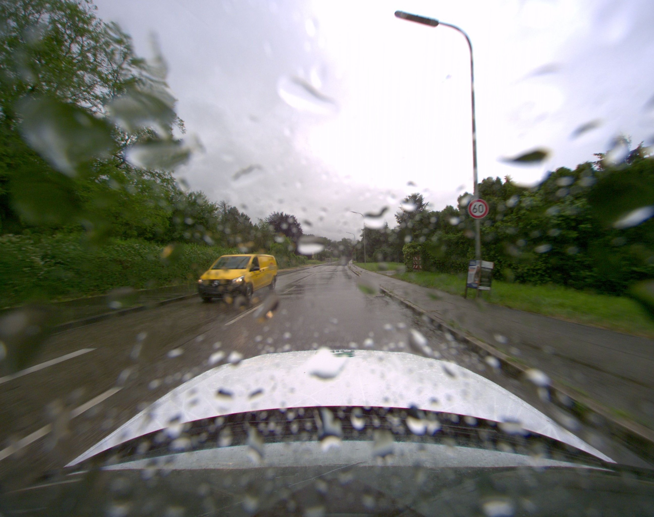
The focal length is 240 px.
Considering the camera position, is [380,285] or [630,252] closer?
[630,252]

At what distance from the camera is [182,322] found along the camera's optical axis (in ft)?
20.8

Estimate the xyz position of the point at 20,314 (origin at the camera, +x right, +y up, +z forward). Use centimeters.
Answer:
(-1044, -191, 821)

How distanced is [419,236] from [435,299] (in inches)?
468

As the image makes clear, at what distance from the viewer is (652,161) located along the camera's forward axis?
7.04 m

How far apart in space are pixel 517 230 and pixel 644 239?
350 centimetres

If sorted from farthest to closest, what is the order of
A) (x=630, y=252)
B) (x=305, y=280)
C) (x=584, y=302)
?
(x=305, y=280), (x=630, y=252), (x=584, y=302)

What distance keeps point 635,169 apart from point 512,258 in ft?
14.5

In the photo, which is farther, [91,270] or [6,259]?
[91,270]

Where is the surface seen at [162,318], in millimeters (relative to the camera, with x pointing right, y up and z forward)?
(-4703, -1694, 6794)

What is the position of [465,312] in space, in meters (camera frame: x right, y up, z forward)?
(3.26, -1.34, 5.95)

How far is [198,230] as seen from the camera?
22.9 metres

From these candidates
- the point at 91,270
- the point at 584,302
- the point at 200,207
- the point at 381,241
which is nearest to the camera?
the point at 584,302

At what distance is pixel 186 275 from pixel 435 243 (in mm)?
16604

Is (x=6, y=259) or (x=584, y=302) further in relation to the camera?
(x=6, y=259)

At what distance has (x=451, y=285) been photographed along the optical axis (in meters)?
9.42

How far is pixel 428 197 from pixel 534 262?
5949 millimetres

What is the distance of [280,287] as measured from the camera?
1409 centimetres

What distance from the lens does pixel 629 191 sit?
25.1ft

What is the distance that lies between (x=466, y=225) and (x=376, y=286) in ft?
19.3

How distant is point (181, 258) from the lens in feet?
50.6

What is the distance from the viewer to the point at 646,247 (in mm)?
6770

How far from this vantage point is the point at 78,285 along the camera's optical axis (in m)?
9.97
